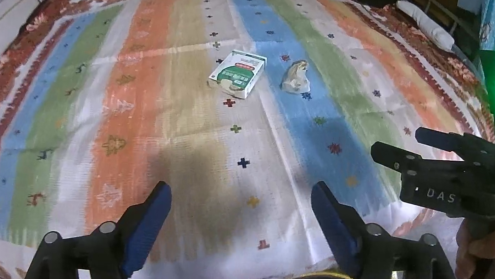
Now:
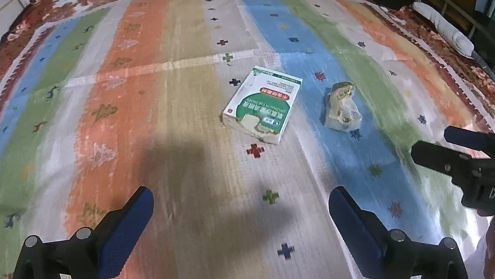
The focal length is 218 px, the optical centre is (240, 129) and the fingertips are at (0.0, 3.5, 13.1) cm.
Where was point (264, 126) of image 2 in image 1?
[235, 85]
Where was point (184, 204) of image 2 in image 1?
[179, 132]
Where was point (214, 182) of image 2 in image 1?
[199, 120]
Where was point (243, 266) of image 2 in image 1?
[212, 170]
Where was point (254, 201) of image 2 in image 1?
[224, 131]
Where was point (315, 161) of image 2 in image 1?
[270, 111]
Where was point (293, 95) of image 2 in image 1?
[258, 67]
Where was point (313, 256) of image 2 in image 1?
[263, 168]
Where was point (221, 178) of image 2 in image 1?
[204, 118]
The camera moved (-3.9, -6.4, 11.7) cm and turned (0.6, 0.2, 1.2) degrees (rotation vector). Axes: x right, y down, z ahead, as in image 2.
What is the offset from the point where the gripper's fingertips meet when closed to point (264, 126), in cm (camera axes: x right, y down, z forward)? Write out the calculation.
Same point in image 1: (235, 85)
Lens distortion: small
Corrected for the turn = (235, 85) rotated by (-0.6, -0.2, -1.2) degrees = (233, 87)
Disparity in y = 87 − 126 = -39 px
Pixels from centre = 87 − 129 = -42 px
Depth = (focal length × move down − pixels from centre × move ahead) ÷ disparity = (218 × (-6.4) − (-42) × 11.7) ÷ (-39) = (-1395.2 − (-491.4)) ÷ (-39) = -903.8 ÷ (-39) = 23.2 cm
Right of the camera = (x − centre x) × depth ÷ focal length = (264 − 240) × 23.2 ÷ 218 = 2.6 cm
Down from the camera = (y − centre y) × depth ÷ focal length = (126 − 129) × 23.2 ÷ 218 = -0.3 cm
Offset = (right, down, depth) − fingertips = (2.6, -0.3, 23.2) − (0.0, 3.5, 13.1) = (2.6, -3.8, 10.1) cm
Between the fingers? no
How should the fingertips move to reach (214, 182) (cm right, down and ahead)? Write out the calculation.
Same point in image 1: (199, 120)
Lens distortion: small
Corrected for the turn = (199, 120) rotated by (-0.6, -0.2, -1.2) degrees = (198, 123)
Disparity in y = 123 − 182 = -59 px
Pixels from centre = 123 − 129 = -6 px
Depth = (focal length × move down − pixels from centre × move ahead) ÷ disparity = (218 × (-6.4) − (-6) × 11.7) ÷ (-59) = (-1395.2 − (-70.2)) ÷ (-59) = -1325 ÷ (-59) = 22.5 cm
Right of the camera ≈ -2.8 cm
Down from the camera ≈ 5.6 cm
Offset = (right, down, depth) − fingertips = (-2.8, 5.6, 22.5) − (0.0, 3.5, 13.1) = (-2.8, 2.1, 9.4) cm
Between the fingers? no
